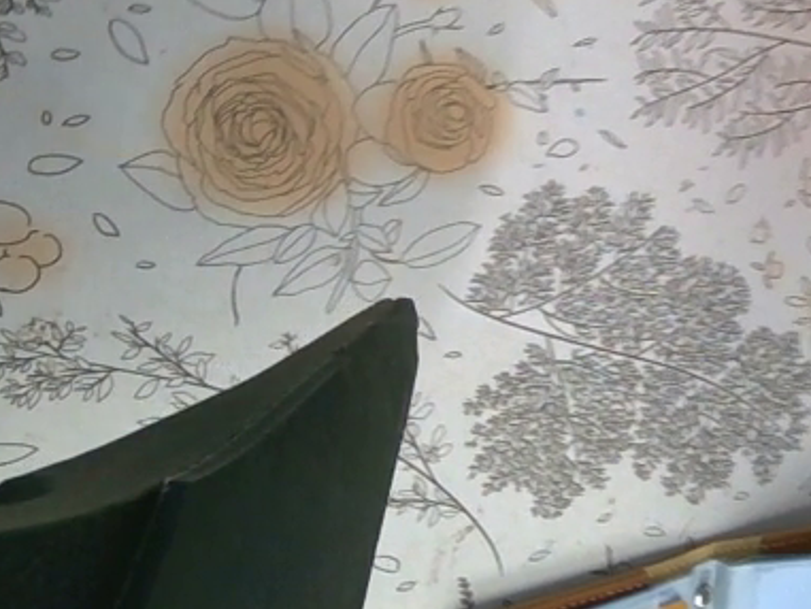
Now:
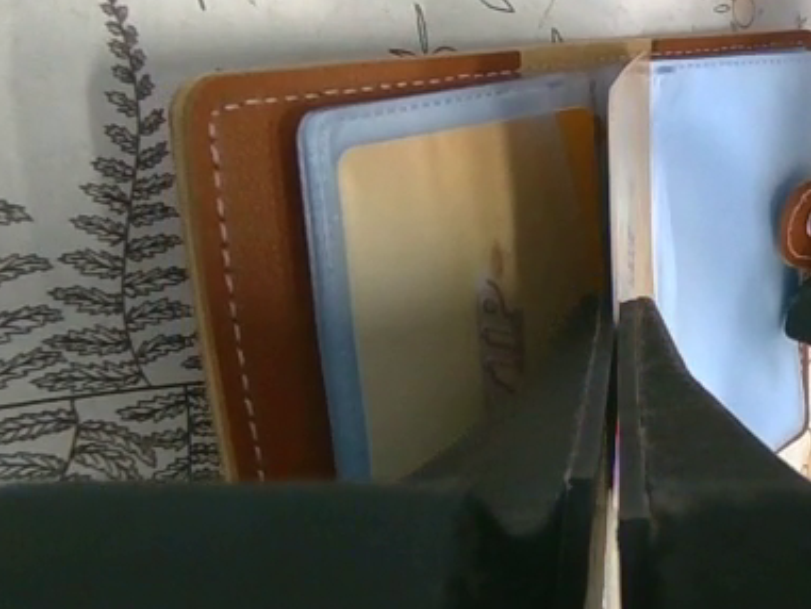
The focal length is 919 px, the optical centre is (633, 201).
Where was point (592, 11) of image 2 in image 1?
[716, 521]
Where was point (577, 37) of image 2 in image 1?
[704, 537]
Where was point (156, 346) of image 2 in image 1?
out of view
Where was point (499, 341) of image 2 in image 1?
out of view
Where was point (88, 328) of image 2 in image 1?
out of view
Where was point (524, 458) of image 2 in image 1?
on the gripper
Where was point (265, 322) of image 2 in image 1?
out of view
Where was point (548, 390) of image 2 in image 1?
on the gripper
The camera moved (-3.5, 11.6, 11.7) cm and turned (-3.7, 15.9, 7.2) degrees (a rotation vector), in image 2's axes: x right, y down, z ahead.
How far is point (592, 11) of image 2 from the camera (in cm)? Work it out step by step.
In image 1: (716, 521)
Lens distortion: small
With the camera's turn undone = (716, 521) rotated by (3.7, -15.9, -7.2) degrees = (496, 461)
Shift in y = 461 - 11 = 450 px
Pixels from centre = 461 - 201 = 260 px
Depth = (focal length * move down - pixels from centre * move ahead) / shift = (919 * 11.6 - 260 * 11.7) / 450 = (10660.4 - 3042) / 450 = 7618.4 / 450 = 16.9 cm
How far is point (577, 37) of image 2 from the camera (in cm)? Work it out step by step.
In image 1: (704, 537)
Lens distortion: small
With the camera's turn undone = (704, 537) rotated by (3.7, -15.9, -7.2) degrees = (486, 479)
Shift in y = 479 - 37 = 442 px
Pixels from centre = 479 - 201 = 278 px
Depth = (focal length * move down - pixels from centre * move ahead) / shift = (919 * 11.6 - 278 * 11.7) / 442 = (10660.4 - 3252.6) / 442 = 7407.8 / 442 = 16.8 cm
